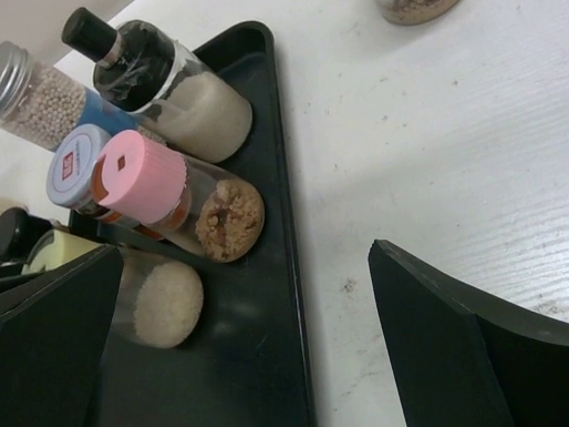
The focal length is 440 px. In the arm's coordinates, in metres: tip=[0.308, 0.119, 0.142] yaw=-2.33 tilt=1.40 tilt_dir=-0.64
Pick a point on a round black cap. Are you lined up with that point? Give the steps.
Round black cap: at (17, 233)
Spot straight below the gripper: (384, 315)
Gap right in the image: about -0.204 m
Gap up in the image: about 0.065 m
Image right, in the arm's axes = (cos(yaw), sin(yaw)) = (cos(-2.33), sin(-2.33)) = (-0.688, -0.725)
Image up, in the arm's axes = (-sin(yaw), cos(yaw)) = (0.725, -0.688)
Move = gap right * image right + gap up * image up = -0.204 * (-0.688, -0.725) + 0.065 * (0.725, -0.688) = (0.187, 0.103) m
Goal = tip + move = (0.308, 0.119) + (0.187, 0.103) = (0.495, 0.222) m
Length of the move = sqrt(0.187^2 + 0.103^2) = 0.213 m
Lined up (within 0.02 m)? 0.213 >= 0.02, so no
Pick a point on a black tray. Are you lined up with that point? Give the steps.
Black tray: at (228, 394)
Spot straight below the gripper: (384, 315)
Gap right in the image: about -0.108 m
Gap up in the image: about -0.033 m
Image right, in the arm's axes = (cos(yaw), sin(yaw)) = (cos(-2.33), sin(-2.33)) = (-0.688, -0.725)
Image up, in the arm's axes = (-sin(yaw), cos(yaw)) = (0.725, -0.688)
Move = gap right * image right + gap up * image up = -0.108 * (-0.688, -0.725) + (-0.033) * (0.725, -0.688) = (0.050, 0.101) m
Goal = tip + move = (0.308, 0.119) + (0.050, 0.101) = (0.358, 0.220) m
Length of the move = sqrt(0.050^2 + 0.101^2) = 0.113 m
Lined up (within 0.02 m)? 0.113 >= 0.02, so no
